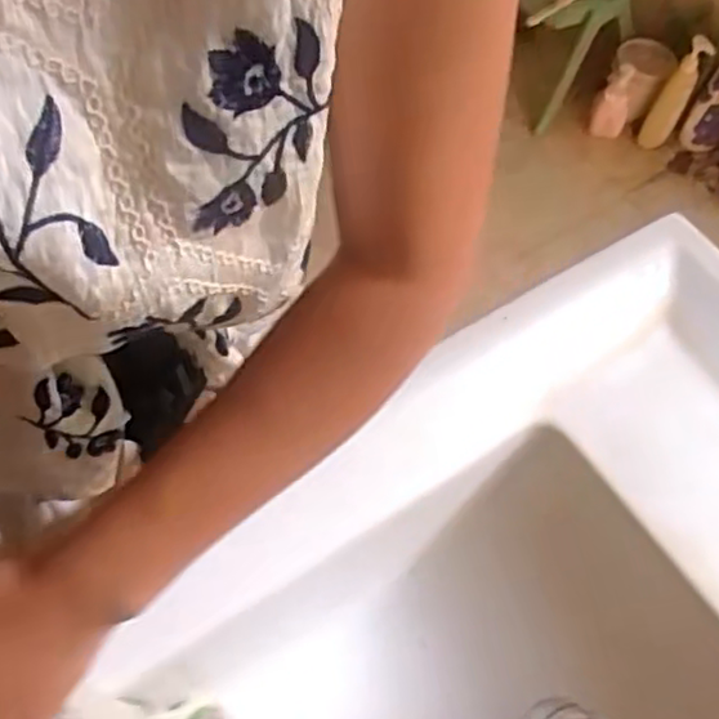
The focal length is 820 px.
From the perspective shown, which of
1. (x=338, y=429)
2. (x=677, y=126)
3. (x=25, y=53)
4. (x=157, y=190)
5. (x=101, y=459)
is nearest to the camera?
(x=25, y=53)

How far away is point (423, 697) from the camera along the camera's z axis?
0.54 meters

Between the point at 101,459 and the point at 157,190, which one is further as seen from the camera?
the point at 101,459

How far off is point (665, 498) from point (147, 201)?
0.37m

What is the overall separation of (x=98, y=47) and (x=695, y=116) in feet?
5.36

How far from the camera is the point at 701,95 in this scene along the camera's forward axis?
158.7cm

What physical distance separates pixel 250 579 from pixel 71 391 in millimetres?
144

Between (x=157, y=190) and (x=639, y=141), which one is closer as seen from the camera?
(x=157, y=190)

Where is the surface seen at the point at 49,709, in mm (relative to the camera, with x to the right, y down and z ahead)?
(-135, 153, 367)

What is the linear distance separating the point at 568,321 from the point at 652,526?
14.0 centimetres

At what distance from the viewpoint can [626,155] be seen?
1.65 meters

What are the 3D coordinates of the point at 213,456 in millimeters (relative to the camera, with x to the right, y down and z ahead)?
(-60, 40, 343)

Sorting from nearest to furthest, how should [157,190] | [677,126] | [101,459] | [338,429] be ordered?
[157,190] → [338,429] → [101,459] → [677,126]

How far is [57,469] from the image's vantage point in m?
0.46

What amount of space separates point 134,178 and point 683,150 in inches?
64.92

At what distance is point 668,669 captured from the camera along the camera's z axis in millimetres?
484

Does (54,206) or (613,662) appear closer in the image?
(54,206)

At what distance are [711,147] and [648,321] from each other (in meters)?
1.27

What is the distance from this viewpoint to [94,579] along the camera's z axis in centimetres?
34.7

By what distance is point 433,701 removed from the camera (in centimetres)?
54.1

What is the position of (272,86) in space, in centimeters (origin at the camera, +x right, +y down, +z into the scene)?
(-2.4, -7.6, 23.0)

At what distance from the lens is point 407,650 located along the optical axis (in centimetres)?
55.4

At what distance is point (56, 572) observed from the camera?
0.35 metres
